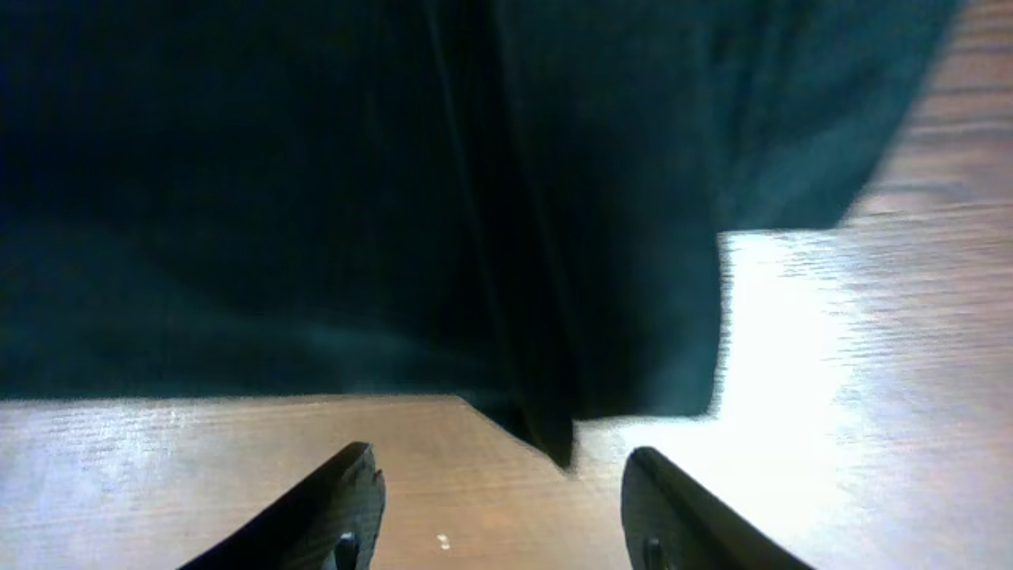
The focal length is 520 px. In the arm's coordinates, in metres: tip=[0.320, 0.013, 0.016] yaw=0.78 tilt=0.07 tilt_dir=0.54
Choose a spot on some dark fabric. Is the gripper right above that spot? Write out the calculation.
Dark fabric: pixel (360, 197)
Going straight down, the gripper lands at: (494, 390)
Gap right in the picture: about -0.026 m
Gap up in the picture: about 0.044 m
Picture right, in the arm's axes = (cos(yaw), sin(yaw)) = (cos(0.78), sin(0.78)) = (0.711, 0.703)
Picture up, in the arm's axes = (-sin(yaw), cos(yaw)) = (-0.703, 0.711)
Move = gap right * picture right + gap up * picture up = -0.026 * (0.711, 0.703) + 0.044 * (-0.703, 0.711) = (-0.049, 0.013) m
Target = tip + move = (0.320, 0.013) + (-0.049, 0.013) = (0.271, 0.026) m
Length of the move = sqrt((-0.049)^2 + 0.013^2) = 0.051 m
Lined up (within 0.02 m)? 0.051 >= 0.02, so no
